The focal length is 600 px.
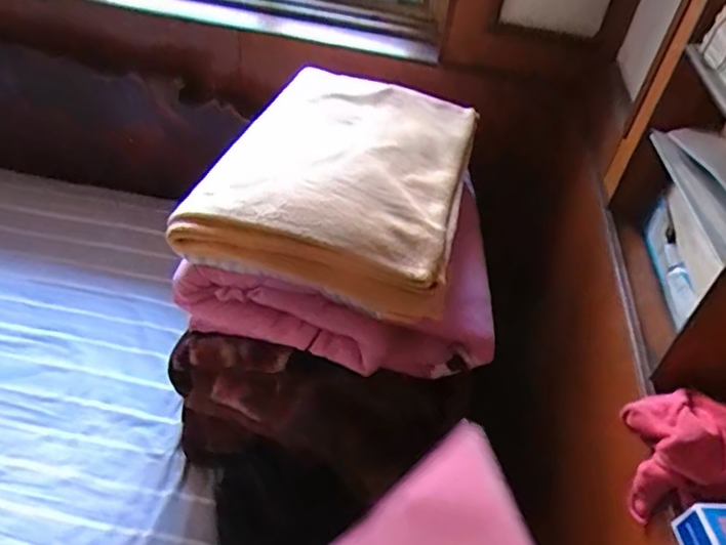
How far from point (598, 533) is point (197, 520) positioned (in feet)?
2.05

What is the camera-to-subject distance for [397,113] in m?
1.05

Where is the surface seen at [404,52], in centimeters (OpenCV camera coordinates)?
(9.7, -51.5, 141.4)

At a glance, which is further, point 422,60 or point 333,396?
point 422,60

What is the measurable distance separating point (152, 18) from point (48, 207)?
60.5 cm

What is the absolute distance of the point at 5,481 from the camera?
1.01 m

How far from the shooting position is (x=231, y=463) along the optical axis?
3.387 feet

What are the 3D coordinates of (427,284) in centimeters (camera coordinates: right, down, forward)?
(8.1, 1.5, 76.8)

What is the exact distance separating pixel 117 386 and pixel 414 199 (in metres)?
0.72

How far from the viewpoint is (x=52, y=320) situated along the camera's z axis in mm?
1271

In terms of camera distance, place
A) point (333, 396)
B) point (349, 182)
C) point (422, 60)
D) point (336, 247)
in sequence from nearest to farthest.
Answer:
point (336, 247) < point (349, 182) < point (333, 396) < point (422, 60)

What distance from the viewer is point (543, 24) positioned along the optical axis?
128.2 cm

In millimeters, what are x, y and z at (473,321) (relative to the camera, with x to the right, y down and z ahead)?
(162, 72, 889)

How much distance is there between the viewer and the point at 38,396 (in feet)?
3.77

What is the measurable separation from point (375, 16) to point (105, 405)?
3.187ft

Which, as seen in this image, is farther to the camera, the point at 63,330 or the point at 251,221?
the point at 63,330

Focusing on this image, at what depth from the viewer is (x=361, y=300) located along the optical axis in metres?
0.79

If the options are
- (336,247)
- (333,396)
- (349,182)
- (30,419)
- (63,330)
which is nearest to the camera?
(336,247)

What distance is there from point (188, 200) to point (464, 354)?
461mm

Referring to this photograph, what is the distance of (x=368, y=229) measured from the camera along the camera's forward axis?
2.572 ft

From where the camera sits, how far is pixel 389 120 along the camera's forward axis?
3.402 ft

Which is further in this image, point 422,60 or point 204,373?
point 422,60

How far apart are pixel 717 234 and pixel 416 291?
1.128ft
